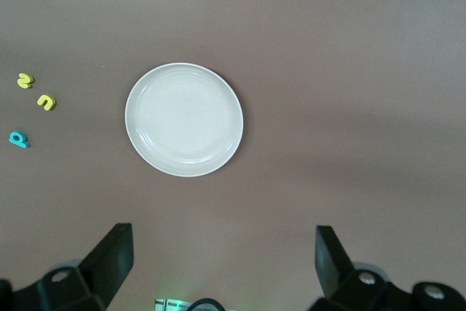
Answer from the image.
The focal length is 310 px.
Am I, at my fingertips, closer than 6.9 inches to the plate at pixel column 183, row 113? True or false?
False

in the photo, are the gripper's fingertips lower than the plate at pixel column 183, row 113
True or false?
True

